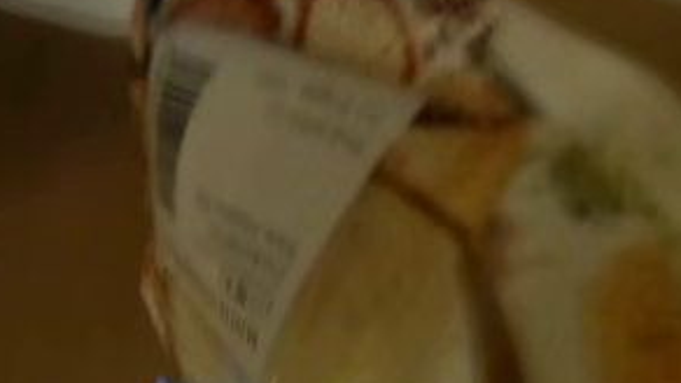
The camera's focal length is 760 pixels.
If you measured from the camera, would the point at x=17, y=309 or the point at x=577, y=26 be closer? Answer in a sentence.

The nearer to the camera, of the point at x=17, y=309 and the point at x=577, y=26, is the point at x=17, y=309.

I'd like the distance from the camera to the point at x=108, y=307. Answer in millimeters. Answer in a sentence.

From where the picture was taken, the point at x=108, y=307 is about 361 mm away.

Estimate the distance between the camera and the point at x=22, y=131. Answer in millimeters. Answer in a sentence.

The point at x=22, y=131 sits 374 mm from the camera.

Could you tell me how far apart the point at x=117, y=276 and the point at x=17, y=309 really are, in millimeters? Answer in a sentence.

The point at x=117, y=276 and the point at x=17, y=309 sit about 50 mm from each other.

